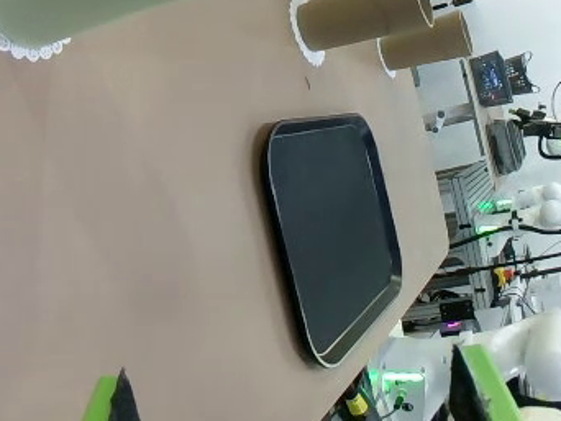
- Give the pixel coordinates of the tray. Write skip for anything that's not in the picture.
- <335, 231>
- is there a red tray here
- No
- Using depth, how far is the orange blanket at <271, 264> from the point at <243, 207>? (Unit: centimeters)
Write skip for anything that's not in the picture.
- skip
